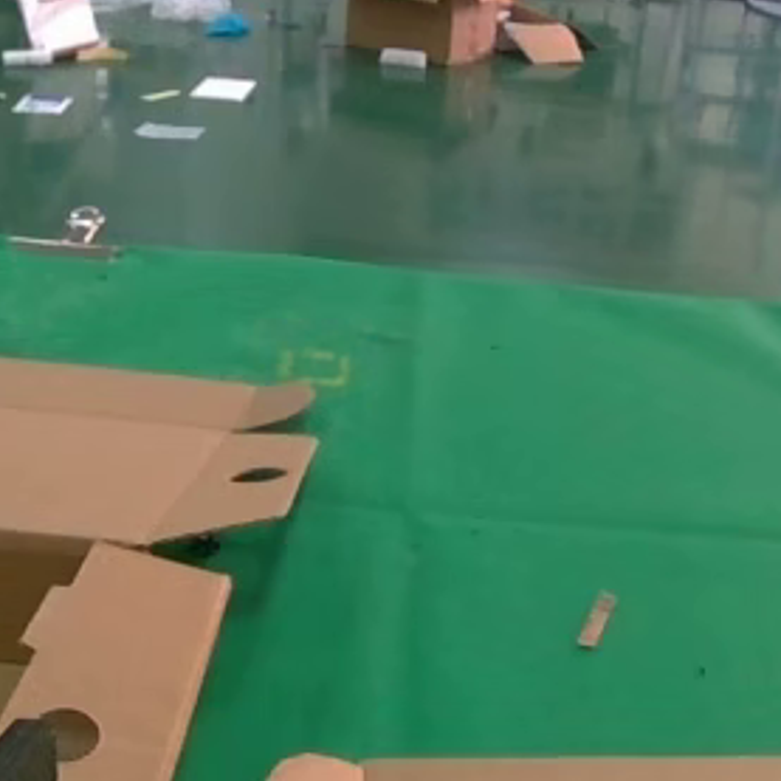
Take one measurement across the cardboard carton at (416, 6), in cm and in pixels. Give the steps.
Real span ≈ 56.1 cm
Edges: (348, 1), (497, 14)
Span in the image = √((497 − 348)² + (14 − 1)²) = 150 px
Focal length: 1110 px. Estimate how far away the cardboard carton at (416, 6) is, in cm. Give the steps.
Depth = focal length × real span / span in the image = 1110 × 56.1 / 150 = 415.1 cm
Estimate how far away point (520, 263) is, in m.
2.641
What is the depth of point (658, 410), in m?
0.604
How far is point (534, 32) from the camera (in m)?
4.269
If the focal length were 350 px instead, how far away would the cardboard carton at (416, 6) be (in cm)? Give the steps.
Depth = focal length × real span / span in the image = 350 × 56.1 / 150 = 130.9 cm
